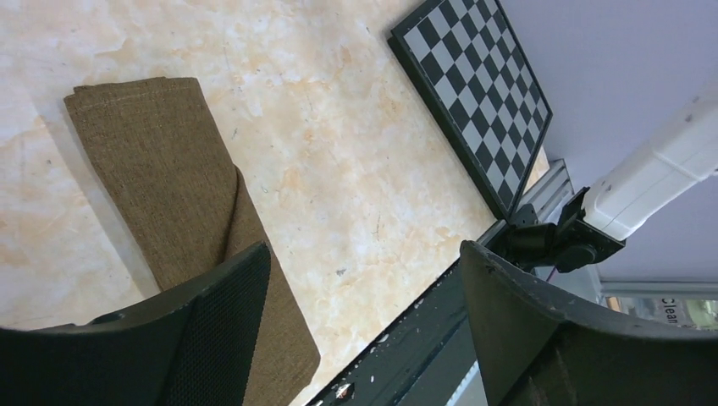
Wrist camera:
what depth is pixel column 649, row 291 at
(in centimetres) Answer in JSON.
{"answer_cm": 73.5}

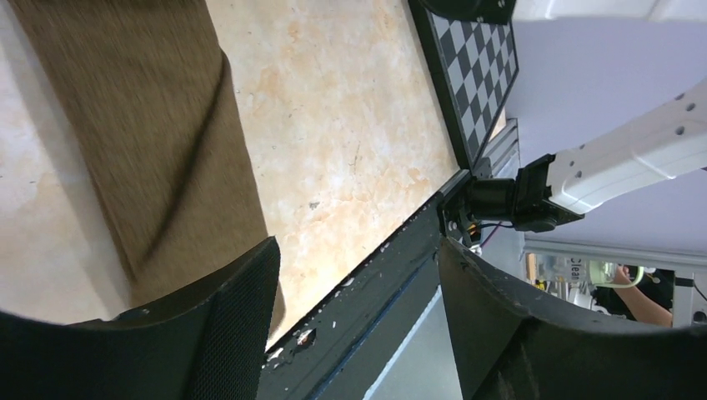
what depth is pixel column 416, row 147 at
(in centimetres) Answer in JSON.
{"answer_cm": 42.4}

